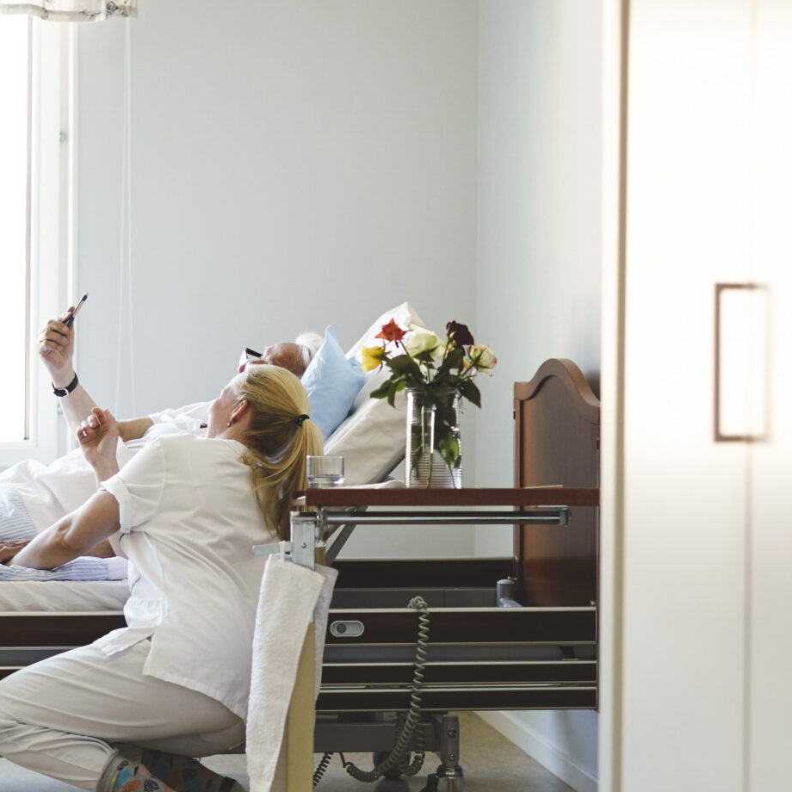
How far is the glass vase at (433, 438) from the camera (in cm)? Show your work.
Endpoints: (434, 391), (433, 488)
Physical size: about 20.8 cm
Size in the image = sqrt((434 - 433)^2 + (488 - 391)^2) = 97 px
Focal length: about 1680 px
Depth = focal length * physical size / size in the image = 1680 * 20.8 / 97 = 360.2 cm
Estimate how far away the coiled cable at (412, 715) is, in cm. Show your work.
Endpoints: (424, 598), (346, 774)
Physical size: about 40.0 cm
Size in the image = sqrt((424 - 346)^2 + (774 - 598)^2) = 193 px
Depth = focal length * physical size / size in the image = 1680 * 40.0 / 193 = 348.2 cm
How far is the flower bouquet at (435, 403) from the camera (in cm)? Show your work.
Endpoints: (450, 321), (449, 487)
Physical size: about 35.9 cm
Size in the image = sqrt((450 - 449)^2 + (487 - 321)^2) = 166 px
Depth = focal length * physical size / size in the image = 1680 * 35.9 / 166 = 363.3 cm
